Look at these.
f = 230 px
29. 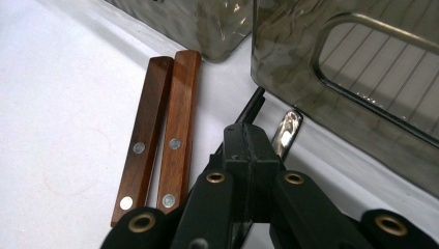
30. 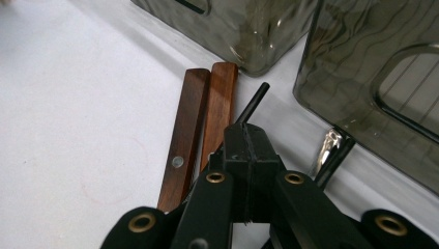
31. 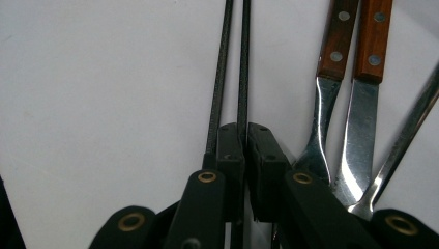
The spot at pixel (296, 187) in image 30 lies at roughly 6.3 centimetres from the camera.
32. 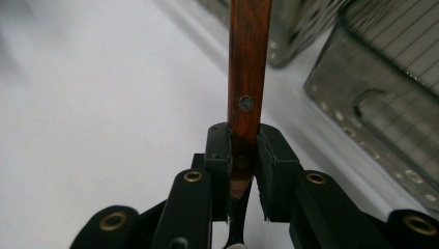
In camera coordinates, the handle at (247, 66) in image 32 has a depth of 7.5 centimetres.
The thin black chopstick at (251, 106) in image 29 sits 11.6 centimetres from the camera.
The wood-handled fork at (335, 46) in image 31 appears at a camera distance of 11.6 centimetres.
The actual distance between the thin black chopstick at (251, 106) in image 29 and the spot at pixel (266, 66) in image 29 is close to 2.1 centimetres.
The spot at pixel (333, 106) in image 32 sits 14.4 centimetres from the camera.
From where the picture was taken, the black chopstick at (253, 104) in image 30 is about 11.7 centimetres away.
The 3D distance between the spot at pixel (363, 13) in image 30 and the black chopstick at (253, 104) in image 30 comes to 6.0 centimetres.
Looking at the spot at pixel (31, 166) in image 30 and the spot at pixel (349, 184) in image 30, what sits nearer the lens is the spot at pixel (349, 184) in image 30.
